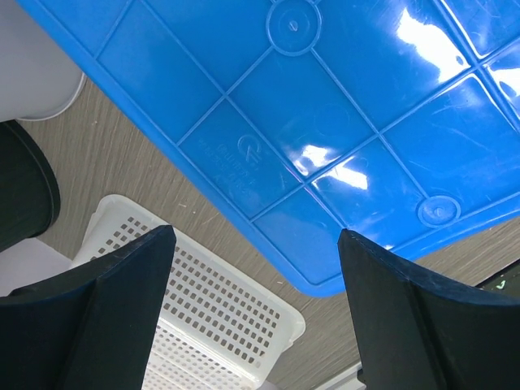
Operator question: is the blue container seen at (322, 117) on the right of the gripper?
yes

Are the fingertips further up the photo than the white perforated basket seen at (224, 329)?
yes

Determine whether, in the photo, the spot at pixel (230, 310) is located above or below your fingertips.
below

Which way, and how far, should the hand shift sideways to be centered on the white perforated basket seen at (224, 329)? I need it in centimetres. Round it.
4 centimeters left

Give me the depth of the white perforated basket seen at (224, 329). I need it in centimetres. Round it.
about 40 centimeters

